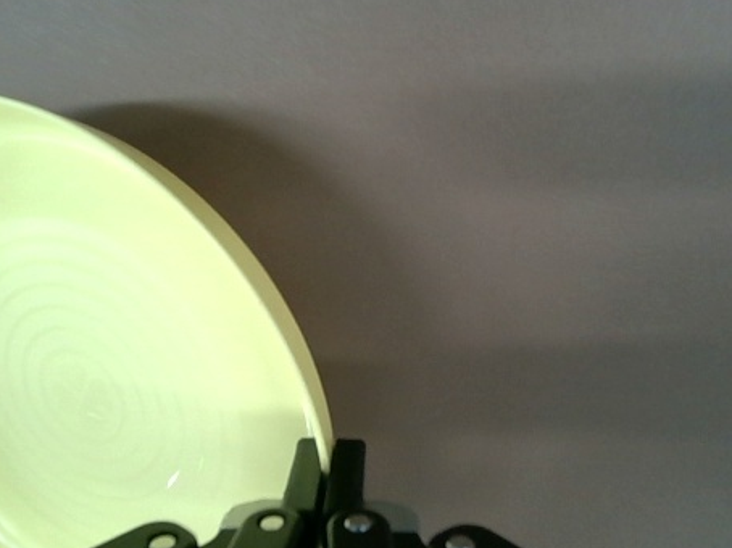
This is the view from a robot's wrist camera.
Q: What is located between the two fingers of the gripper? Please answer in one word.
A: Plate
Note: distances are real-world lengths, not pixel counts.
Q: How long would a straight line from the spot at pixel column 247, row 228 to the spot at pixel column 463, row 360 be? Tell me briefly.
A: Somewhere around 8.3 cm.
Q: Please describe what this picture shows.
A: A black gripper holds the rim of a shiny, pale yellow-green plate against a plain grey background marked by soft shadows.
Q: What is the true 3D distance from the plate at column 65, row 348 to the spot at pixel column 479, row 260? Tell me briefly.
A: Roughly 13.2 cm.
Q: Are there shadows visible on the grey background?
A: Yes, there are.
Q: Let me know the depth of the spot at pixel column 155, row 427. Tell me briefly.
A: Depth: 19.6 cm.
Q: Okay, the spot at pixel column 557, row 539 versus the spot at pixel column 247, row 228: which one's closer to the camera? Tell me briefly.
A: Should be the spot at pixel column 247, row 228.
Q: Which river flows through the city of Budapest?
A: The Danube flows through Budapest.
